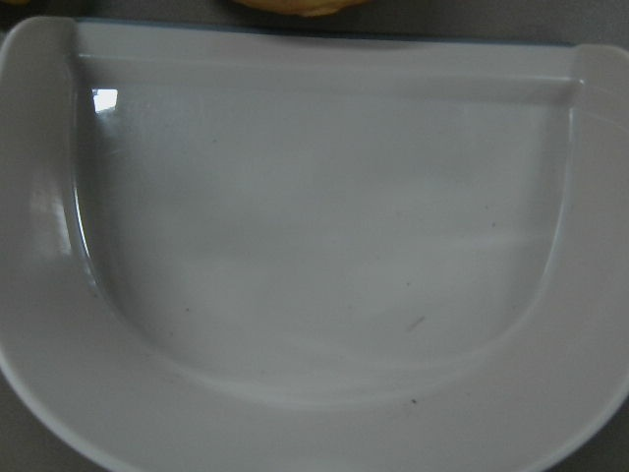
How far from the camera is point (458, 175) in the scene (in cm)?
19.1

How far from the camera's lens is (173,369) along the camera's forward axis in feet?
0.583

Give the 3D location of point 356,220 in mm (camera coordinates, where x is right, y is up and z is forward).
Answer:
(17, 7, 188)

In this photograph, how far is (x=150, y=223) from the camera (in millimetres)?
186

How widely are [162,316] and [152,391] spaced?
32 millimetres

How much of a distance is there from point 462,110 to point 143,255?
145 mm

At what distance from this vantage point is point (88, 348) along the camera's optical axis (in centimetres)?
15.6

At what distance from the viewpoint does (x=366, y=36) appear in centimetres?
19.7

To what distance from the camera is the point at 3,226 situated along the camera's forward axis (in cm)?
14.8

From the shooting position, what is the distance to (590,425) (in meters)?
0.122

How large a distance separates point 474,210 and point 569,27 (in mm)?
94

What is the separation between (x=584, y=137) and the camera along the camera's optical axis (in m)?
0.186

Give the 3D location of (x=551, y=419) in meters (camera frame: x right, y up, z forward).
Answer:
(0.069, -0.052, 0.132)

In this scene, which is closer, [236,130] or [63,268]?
[63,268]

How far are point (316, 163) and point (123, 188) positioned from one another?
0.080 metres

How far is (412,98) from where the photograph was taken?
0.193 metres

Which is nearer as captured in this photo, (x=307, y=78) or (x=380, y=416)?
(x=380, y=416)

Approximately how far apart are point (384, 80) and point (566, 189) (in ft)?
0.289

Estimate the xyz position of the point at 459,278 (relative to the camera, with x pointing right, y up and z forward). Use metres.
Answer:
(0.059, -0.016, 0.186)

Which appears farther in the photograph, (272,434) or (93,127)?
(93,127)

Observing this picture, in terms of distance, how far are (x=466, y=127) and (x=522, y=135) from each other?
2.4cm
